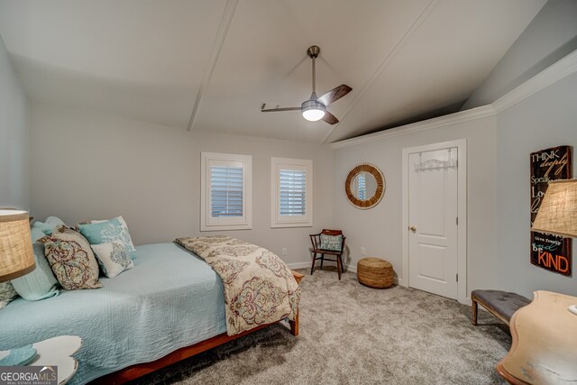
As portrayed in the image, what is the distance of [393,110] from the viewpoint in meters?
3.71

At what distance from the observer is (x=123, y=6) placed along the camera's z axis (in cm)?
194

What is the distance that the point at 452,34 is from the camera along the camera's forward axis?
7.98 ft

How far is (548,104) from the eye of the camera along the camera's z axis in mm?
2182

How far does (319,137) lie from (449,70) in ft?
7.23

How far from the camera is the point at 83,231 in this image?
81.8 inches

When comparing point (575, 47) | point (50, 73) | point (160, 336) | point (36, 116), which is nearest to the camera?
point (160, 336)

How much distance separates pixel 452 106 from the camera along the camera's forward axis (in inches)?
144

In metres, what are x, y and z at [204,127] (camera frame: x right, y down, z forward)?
(-1.35, -1.04, 3.81)

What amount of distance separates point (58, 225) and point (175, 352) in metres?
1.58

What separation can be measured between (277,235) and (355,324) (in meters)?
2.18

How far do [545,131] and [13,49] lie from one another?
4.90 meters

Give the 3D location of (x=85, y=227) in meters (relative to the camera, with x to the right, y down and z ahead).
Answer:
(-1.79, 0.31, 2.10)

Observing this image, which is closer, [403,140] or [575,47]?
[575,47]

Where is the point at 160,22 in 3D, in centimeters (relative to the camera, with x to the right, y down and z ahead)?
(-114, -151, 211)

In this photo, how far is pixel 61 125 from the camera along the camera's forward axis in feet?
9.92

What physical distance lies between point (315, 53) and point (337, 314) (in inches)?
117

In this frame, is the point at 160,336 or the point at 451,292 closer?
the point at 160,336

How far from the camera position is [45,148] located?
9.65ft

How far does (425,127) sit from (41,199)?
17.0 ft

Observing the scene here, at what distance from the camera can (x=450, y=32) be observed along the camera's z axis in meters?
2.40

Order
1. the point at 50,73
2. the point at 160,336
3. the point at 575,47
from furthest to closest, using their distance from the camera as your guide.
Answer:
the point at 50,73 → the point at 575,47 → the point at 160,336

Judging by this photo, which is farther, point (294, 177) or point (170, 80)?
point (294, 177)
